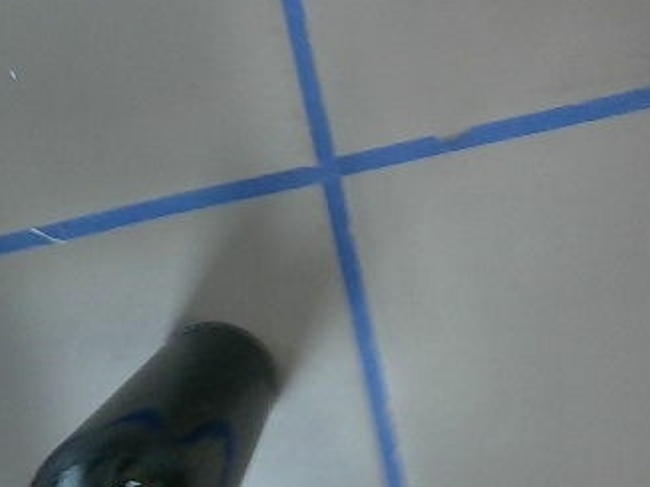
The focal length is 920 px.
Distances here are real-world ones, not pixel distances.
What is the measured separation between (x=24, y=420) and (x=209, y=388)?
6.29 inches

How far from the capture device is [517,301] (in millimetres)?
459

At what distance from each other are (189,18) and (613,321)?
0.836ft

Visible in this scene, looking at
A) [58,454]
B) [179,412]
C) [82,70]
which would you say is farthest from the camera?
[82,70]

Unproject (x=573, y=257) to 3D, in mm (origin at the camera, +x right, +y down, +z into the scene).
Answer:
(121, 7, 452)

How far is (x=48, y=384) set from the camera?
499 millimetres

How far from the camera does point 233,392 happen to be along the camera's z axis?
41.3 cm

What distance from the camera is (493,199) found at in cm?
45.0

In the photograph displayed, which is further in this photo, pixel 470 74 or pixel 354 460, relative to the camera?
pixel 354 460

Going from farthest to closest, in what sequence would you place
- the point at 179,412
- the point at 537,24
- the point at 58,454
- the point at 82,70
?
the point at 82,70 > the point at 537,24 > the point at 179,412 > the point at 58,454

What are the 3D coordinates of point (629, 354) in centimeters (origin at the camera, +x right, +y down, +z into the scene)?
(14.9, 5.5, 45.9)

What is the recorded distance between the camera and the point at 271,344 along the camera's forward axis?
0.479m

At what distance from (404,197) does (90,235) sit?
6.43 inches

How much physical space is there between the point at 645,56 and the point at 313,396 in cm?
23.3

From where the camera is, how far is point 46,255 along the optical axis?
483 millimetres

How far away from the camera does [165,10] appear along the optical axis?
0.449 metres

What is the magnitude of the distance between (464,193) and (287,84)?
0.333 feet

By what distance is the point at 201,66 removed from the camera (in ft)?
1.485

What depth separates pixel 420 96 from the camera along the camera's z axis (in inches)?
17.47

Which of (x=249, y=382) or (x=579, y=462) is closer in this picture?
(x=249, y=382)

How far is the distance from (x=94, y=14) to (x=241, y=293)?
0.158 metres

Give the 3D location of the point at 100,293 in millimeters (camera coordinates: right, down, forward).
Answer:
(-118, 26, 484)
